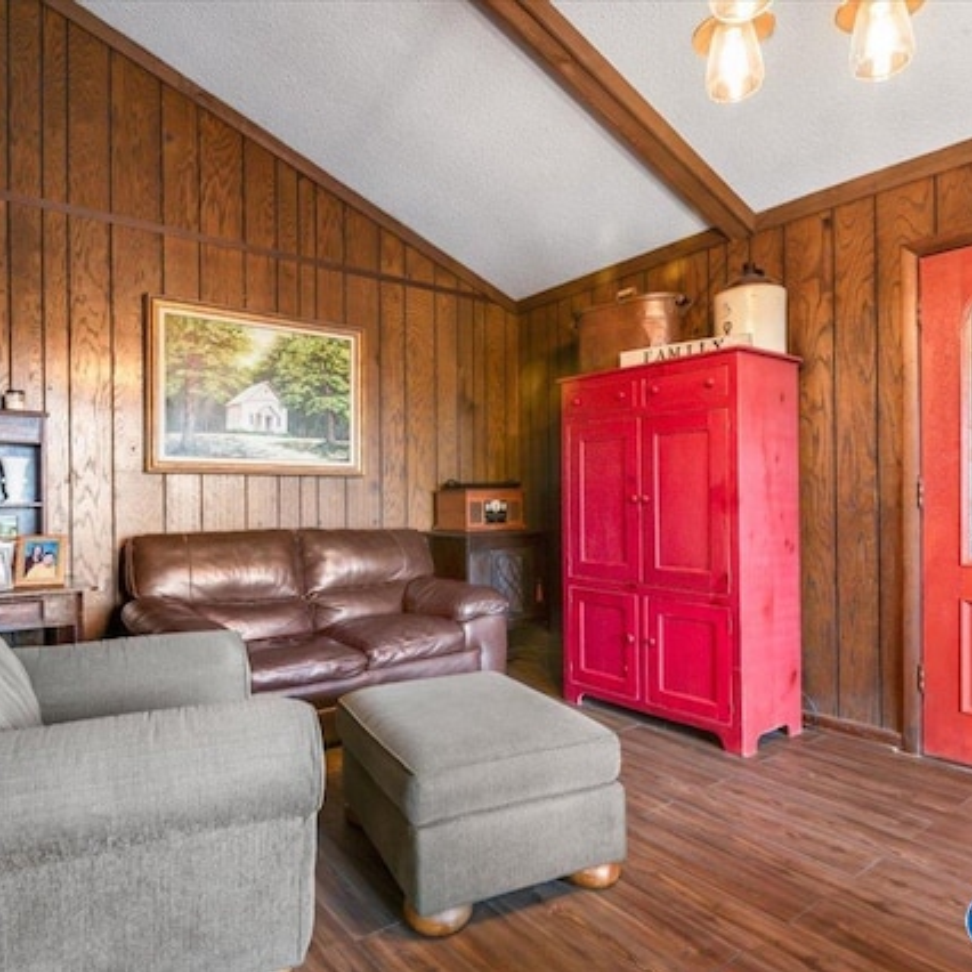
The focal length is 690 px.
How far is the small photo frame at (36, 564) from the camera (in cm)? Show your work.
Edge pixels: (13, 561), (67, 561)
Physical size ≈ 23.1 cm
Size in the image = 67 - 13 = 54 px
Depth = focal length × physical size / size in the image = 690 × 23.1 / 54 = 295.2 cm
